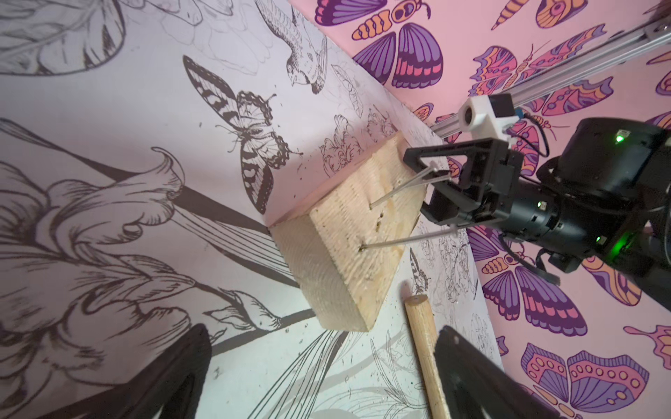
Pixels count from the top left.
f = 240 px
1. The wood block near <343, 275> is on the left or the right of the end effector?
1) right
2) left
1
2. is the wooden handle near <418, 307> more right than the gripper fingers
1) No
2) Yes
2
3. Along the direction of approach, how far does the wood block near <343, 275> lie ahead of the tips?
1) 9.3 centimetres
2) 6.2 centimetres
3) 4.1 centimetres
3
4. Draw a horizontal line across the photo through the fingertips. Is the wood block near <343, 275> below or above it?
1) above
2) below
1
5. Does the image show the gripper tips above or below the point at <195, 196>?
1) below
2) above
1
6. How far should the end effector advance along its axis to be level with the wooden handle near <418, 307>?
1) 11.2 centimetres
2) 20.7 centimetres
1
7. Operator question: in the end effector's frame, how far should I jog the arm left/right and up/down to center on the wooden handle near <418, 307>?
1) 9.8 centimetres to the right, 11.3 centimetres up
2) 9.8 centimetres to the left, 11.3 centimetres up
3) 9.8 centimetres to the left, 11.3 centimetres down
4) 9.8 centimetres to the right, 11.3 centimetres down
4
